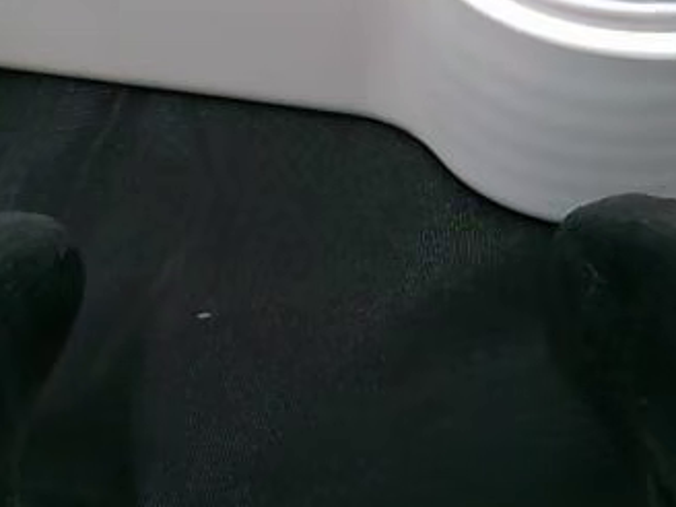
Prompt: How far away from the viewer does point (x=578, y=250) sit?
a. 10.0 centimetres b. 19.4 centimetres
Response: a. 10.0 centimetres

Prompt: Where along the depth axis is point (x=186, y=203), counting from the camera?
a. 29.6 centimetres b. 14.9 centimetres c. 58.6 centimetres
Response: b. 14.9 centimetres

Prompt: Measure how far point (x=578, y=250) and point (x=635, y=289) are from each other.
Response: 1.3 centimetres

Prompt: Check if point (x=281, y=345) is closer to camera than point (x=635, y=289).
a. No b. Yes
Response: a. No

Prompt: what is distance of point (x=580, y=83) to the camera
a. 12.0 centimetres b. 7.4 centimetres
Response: a. 12.0 centimetres

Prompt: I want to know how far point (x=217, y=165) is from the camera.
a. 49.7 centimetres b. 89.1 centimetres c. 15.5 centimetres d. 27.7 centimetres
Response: c. 15.5 centimetres

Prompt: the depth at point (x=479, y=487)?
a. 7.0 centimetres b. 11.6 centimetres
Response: b. 11.6 centimetres

